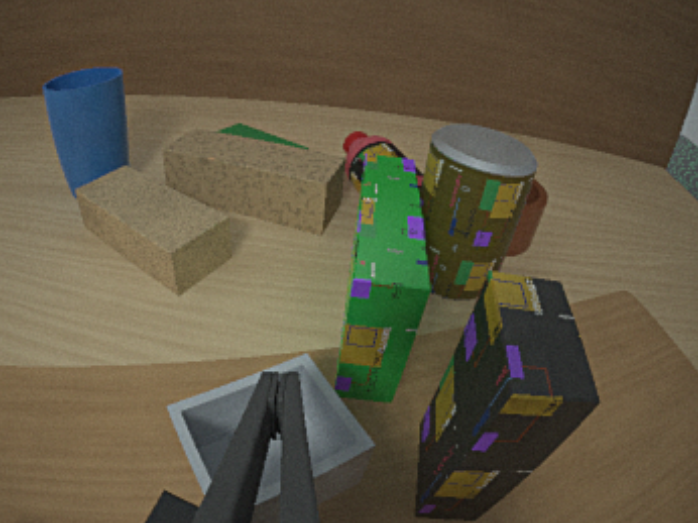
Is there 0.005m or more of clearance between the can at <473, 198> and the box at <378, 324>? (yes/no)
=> yes
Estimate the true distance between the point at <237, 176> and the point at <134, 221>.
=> about 0.098m
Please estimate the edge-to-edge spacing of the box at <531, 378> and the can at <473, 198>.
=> about 0.102m
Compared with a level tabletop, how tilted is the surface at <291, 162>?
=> about 0°
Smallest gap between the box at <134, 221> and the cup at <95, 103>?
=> about 0.021m
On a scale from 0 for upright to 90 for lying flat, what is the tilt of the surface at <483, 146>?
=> about 90°
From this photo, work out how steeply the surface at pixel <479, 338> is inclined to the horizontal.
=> about 90°
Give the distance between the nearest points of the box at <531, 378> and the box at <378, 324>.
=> about 0.020m
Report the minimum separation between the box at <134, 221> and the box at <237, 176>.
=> about 0.029m
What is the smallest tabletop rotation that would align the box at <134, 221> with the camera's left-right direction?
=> about 30°
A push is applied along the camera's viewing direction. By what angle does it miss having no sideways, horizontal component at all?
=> about 51°
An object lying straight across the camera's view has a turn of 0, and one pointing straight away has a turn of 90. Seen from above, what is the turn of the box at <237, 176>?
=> about 16°
